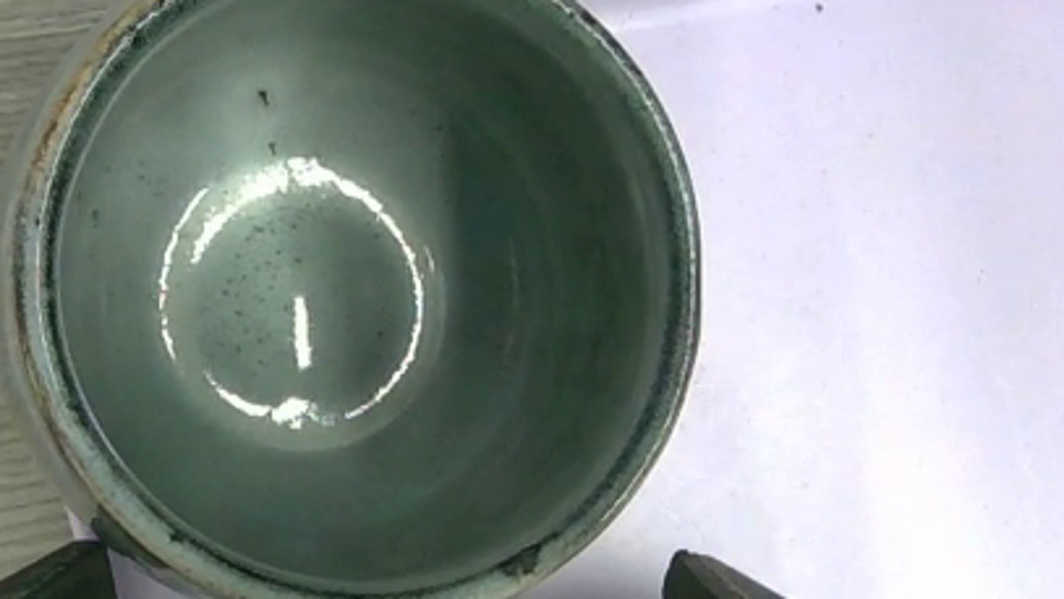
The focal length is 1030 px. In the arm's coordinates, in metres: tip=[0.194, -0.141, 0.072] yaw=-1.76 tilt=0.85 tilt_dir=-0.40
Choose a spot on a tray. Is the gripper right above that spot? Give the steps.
Tray: at (958, 126)
Where the gripper would land: (387, 568)
Gap right in the image ~ 0.142 m
Gap up in the image ~ 0.087 m
Image right, in the arm's axes = (cos(yaw), sin(yaw)) = (cos(-1.76), sin(-1.76)) = (-0.188, -0.982)
Image up, in the arm's axes = (-sin(yaw), cos(yaw)) = (0.982, -0.188)
Move = gap right * image right + gap up * image up = 0.142 * (-0.188, -0.982) + 0.087 * (0.982, -0.188) = (0.059, -0.156) m
Goal = tip + move = (0.194, -0.141) + (0.059, -0.156) = (0.253, -0.297) m
Distance to move = sqrt(0.059**2 + (-0.156)**2) = 0.167 m
Lined up (within 0.02 m)? 0.167 >= 0.02, so no
